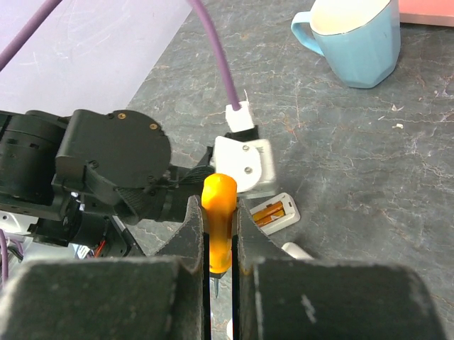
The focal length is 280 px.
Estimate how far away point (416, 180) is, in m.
0.28
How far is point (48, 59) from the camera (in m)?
0.64
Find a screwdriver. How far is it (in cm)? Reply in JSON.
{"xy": [220, 185], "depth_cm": 11.9}
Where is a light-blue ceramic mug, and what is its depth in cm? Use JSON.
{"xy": [357, 32], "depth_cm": 26.5}
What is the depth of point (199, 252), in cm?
8.7
